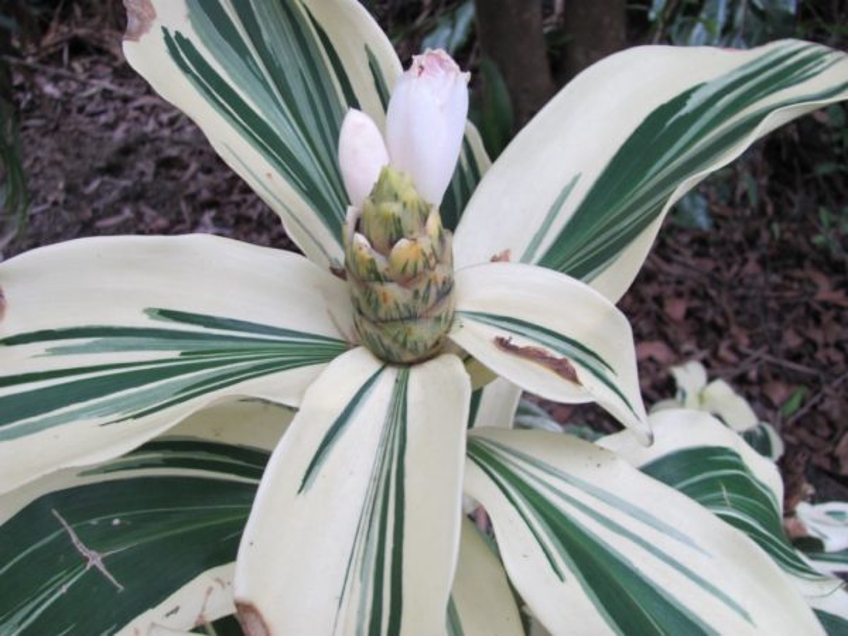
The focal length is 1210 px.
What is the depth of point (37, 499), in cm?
40.9
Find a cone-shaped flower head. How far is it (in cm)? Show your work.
Pixel: (404, 212)
Opposite edges: (390, 359), (419, 57)
Span in the image = √((419 − 390)² + (359 − 57)²) = 303 px
Real span ≈ 9.7 cm
Depth = focal length × real span ÷ span in the image = 1210 × 9.7 ÷ 303 = 38.7 cm
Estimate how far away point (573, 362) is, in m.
0.372
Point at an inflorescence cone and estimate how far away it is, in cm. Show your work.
Pixel: (399, 272)
Opposite edges: (387, 166), (409, 362)
Span in the image = √((409 − 387)² + (362 − 166)²) = 197 px
Real span ≈ 6.3 cm
Depth = focal length × real span ÷ span in the image = 1210 × 6.3 ÷ 197 = 38.7 cm
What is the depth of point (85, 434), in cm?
36.7
